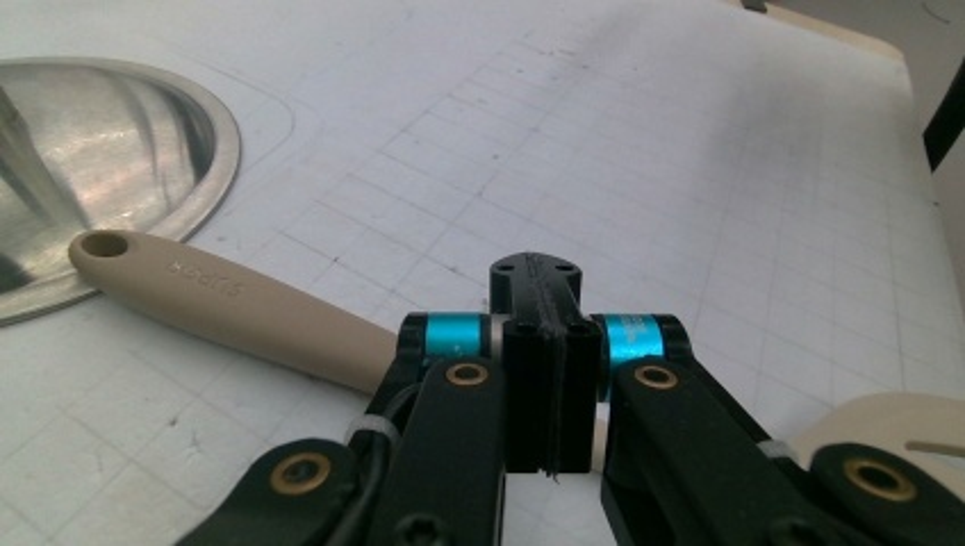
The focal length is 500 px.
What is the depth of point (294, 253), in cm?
17.1
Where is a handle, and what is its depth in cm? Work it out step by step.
Location: (183, 285)
Edge pixels: (217, 340), (244, 267)
Size in the image = sqrt((244 - 217)**2 + (340 - 267)**2) = 78 px
Physical size ~ 2.2 cm
Depth = focal length * physical size / size in the image = 500 * 2.2 / 78 = 14.1 cm
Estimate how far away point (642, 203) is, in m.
0.21
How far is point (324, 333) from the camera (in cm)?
13.7
